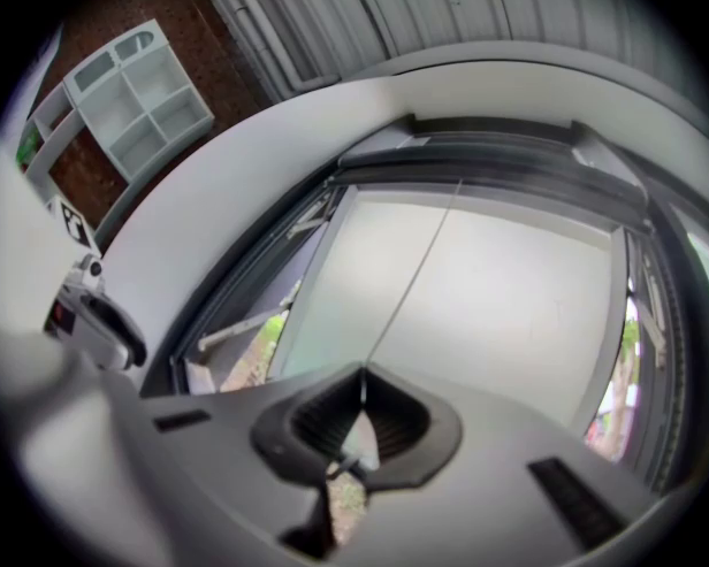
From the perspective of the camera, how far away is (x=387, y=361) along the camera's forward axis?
38.5 centimetres

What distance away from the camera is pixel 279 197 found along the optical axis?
19.05 inches

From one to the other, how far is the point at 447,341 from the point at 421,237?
0.264m

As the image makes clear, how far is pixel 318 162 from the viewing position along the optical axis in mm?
533

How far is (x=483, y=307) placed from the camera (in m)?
0.309

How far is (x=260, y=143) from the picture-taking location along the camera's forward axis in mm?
371

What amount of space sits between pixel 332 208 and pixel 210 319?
49.1 centimetres

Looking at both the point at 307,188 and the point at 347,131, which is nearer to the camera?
the point at 307,188

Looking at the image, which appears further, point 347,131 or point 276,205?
point 347,131

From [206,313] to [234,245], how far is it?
7.63 inches

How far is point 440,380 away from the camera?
0.313 metres

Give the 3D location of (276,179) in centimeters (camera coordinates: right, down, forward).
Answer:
(-23.8, -31.3, 45.5)

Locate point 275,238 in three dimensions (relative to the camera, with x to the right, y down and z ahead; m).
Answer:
(-0.214, -0.121, 0.440)

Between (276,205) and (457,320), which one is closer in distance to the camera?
(457,320)

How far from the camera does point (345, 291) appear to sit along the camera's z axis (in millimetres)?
510

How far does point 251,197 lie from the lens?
16.54 inches

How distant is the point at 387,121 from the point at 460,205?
72.1cm
